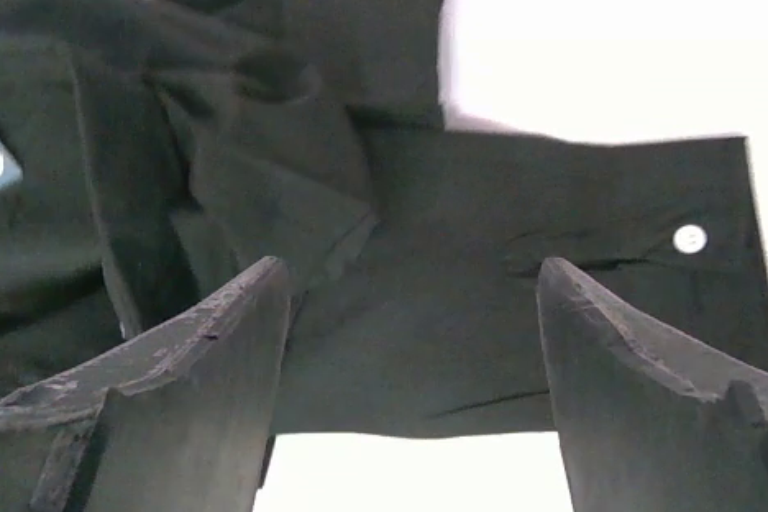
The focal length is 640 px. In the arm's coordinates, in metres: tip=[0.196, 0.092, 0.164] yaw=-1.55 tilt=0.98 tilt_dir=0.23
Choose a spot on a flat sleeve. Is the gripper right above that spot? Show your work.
Flat sleeve: at (545, 232)
Going straight down, the gripper lands at: (509, 250)
Gap right in the image: about 0.016 m
Gap up in the image: about 0.008 m
Image right, in the arm's axes = (cos(yaw), sin(yaw)) = (cos(-1.55), sin(-1.55)) = (0.021, -1.000)
Image up, in the arm's axes = (-sin(yaw), cos(yaw)) = (1.000, 0.021)
Move = gap right * image right + gap up * image up = 0.016 * (0.021, -1.000) + 0.008 * (1.000, 0.021) = (0.008, -0.016) m
New position = tip + move = (0.196, 0.092) + (0.008, -0.016) = (0.204, 0.076) m
Length of the move = sqrt(0.008^2 + (-0.016)^2) = 0.018 m
Lined up (within 0.02 m)? 0.018 < 0.02, so yes
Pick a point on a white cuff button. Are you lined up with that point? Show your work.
White cuff button: at (688, 238)
Going straight down, the gripper lands at: (509, 250)
Gap right in the image: about 0.076 m
Gap up in the image: about 0.005 m
Image right, in the arm's axes = (cos(yaw), sin(yaw)) = (cos(-1.55), sin(-1.55)) = (0.021, -1.000)
Image up, in the arm's axes = (-sin(yaw), cos(yaw)) = (1.000, 0.021)
Move = gap right * image right + gap up * image up = 0.076 * (0.021, -1.000) + 0.005 * (1.000, 0.021) = (0.007, -0.076) m
New position = tip + move = (0.196, 0.092) + (0.007, -0.076) = (0.203, 0.016) m
Length of the move = sqrt(0.007^2 + (-0.076)^2) = 0.076 m
Lined up (within 0.02 m)? 0.076 >= 0.02, so no
